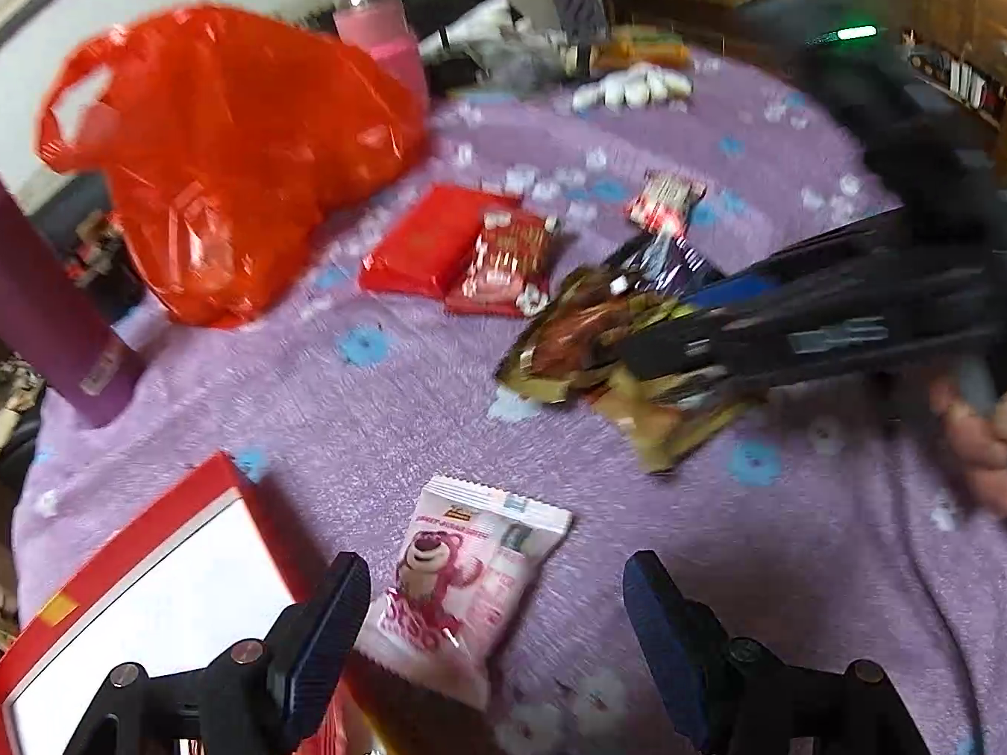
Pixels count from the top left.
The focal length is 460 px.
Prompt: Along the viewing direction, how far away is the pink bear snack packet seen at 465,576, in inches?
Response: Roughly 5.4 in.

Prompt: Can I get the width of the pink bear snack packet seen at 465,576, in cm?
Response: It's about 4.2 cm across.

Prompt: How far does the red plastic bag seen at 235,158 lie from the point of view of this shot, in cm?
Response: About 20.8 cm from the camera.

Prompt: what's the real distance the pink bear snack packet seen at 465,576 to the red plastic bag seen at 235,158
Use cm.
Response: That's roughly 26.9 cm.

